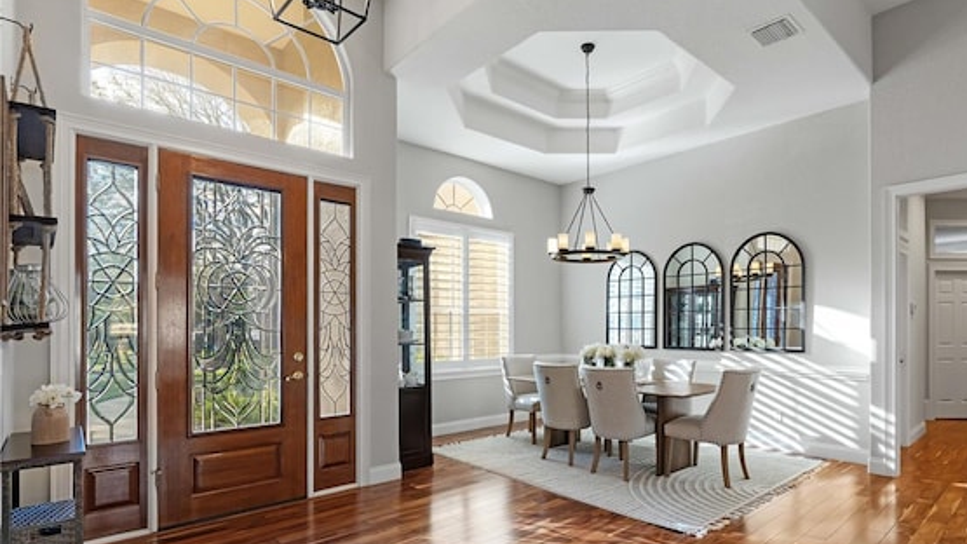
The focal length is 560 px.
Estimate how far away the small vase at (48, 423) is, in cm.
256.2
